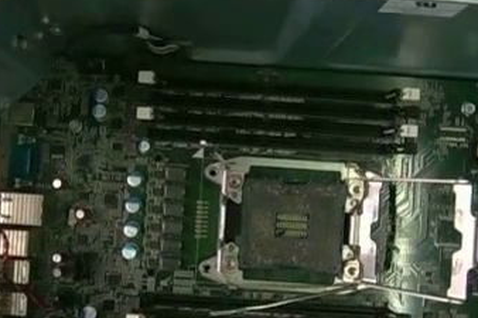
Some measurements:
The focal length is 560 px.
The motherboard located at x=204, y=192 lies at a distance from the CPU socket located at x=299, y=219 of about 0.057 meters.
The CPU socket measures 0.086 meters across.
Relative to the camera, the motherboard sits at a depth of 0.325 meters.
